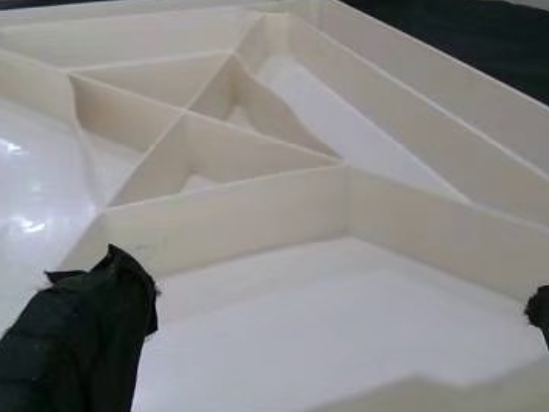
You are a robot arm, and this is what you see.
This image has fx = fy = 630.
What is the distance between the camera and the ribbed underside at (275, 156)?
It's 0.265 metres away.
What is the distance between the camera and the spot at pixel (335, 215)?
It's 0.244 metres away.
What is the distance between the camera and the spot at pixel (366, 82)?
It's 0.351 metres away.
